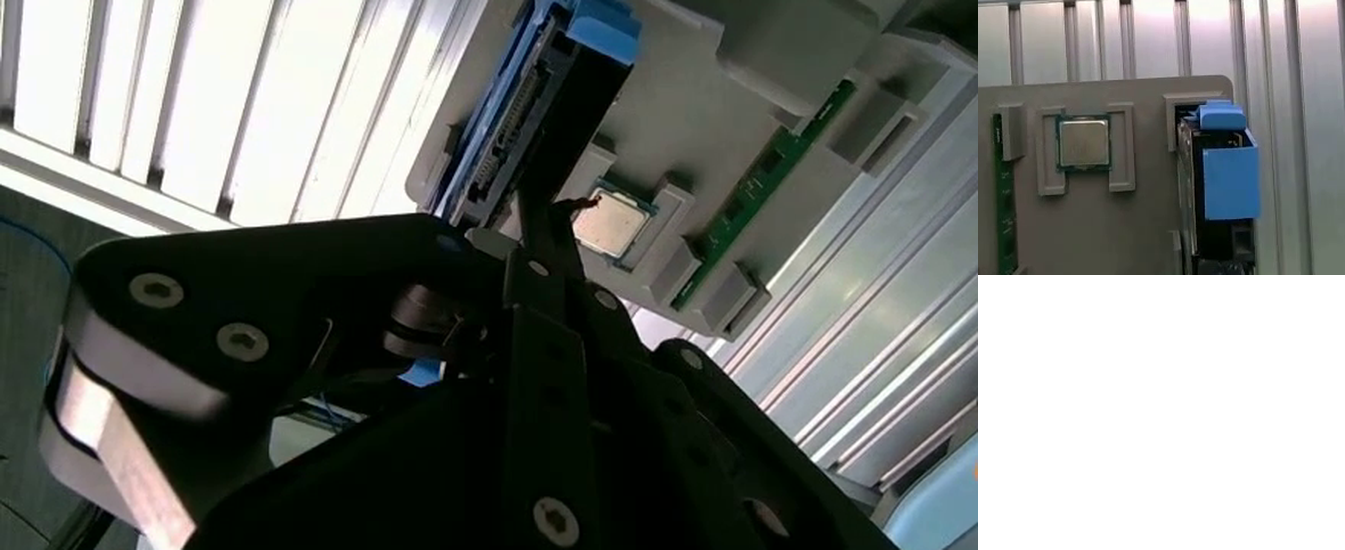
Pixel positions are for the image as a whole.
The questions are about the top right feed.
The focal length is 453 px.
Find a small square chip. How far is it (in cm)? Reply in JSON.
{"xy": [1084, 144], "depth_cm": 29.8}
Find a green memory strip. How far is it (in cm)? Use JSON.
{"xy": [1003, 199], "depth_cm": 29.0}
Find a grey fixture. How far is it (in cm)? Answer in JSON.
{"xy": [1110, 264], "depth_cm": 30.9}
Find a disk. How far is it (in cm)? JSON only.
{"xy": [1228, 168], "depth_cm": 16.3}
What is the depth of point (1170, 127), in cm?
30.5
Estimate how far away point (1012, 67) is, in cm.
31.8
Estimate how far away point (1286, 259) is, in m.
0.32
